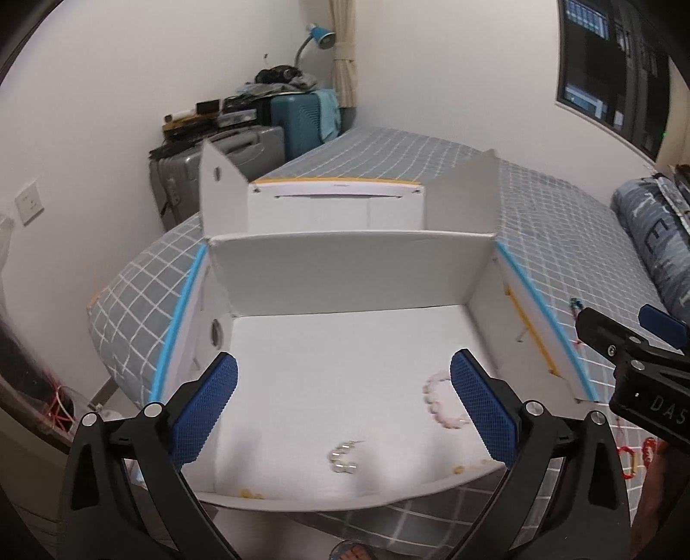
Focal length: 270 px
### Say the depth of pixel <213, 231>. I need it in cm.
The estimated depth of pixel <213, 231> from the camera is 27.0 centimeters.

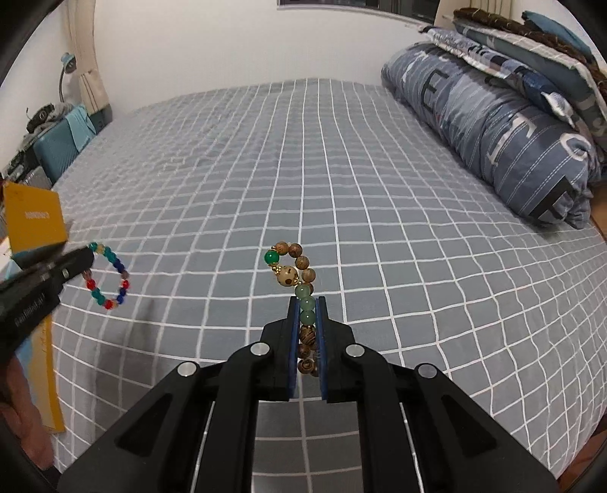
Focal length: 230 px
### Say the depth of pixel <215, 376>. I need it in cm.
The estimated depth of pixel <215, 376> from the camera is 6.2 centimeters.

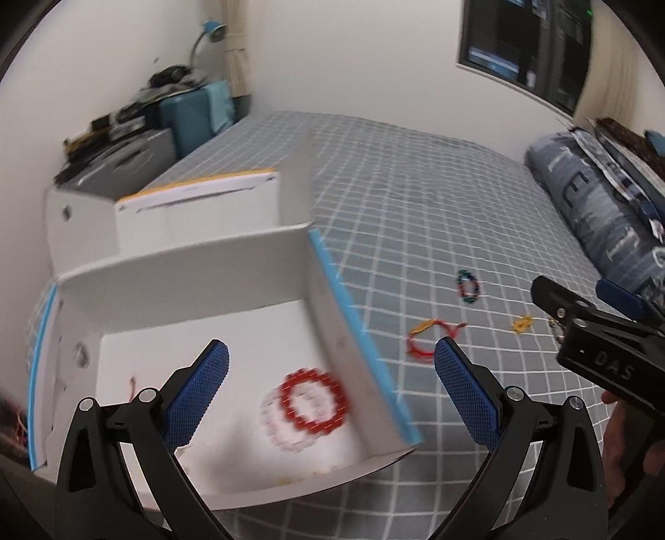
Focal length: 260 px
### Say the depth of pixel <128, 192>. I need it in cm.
The estimated depth of pixel <128, 192> from the camera is 59.4 centimeters.

